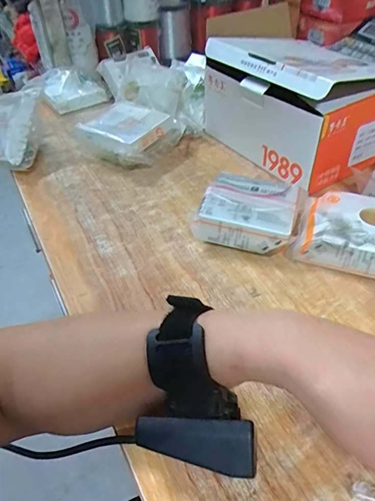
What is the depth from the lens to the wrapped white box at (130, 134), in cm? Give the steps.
Opposite edges: (79, 123), (166, 153)
True size across the line of sight ≈ 12.1 cm
Apparent size = sqrt((166 - 79)^2 + (153 - 123)^2) = 92 px
Focal length ≈ 390 px
Depth = focal length * true size / apparent size = 390 * 12.1 / 92 = 51.3 cm
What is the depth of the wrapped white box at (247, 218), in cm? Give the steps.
Opposite edges: (200, 202), (295, 224)
True size across the line of sight ≈ 9.9 cm
Apparent size = sqrt((295 - 200)^2 + (224 - 202)^2) = 98 px
Depth = focal length * true size / apparent size = 390 * 9.9 / 98 = 39.4 cm
